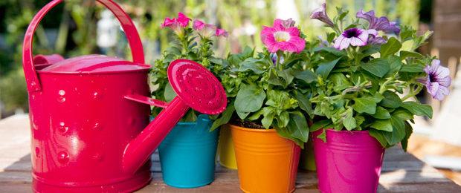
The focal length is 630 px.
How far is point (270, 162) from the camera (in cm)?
91.0
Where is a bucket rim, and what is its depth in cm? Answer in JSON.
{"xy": [252, 129], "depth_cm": 90.5}
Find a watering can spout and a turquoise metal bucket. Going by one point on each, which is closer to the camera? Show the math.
Watering can spout: pixel (187, 96), depth ~ 86.3 cm
Turquoise metal bucket: pixel (189, 154), depth ~ 95.5 cm
Comparison: 86.3 < 95.5
Closer: watering can spout
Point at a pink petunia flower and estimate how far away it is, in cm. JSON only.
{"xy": [282, 38], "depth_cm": 87.7}
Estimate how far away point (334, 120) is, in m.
0.88
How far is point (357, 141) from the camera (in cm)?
88.7
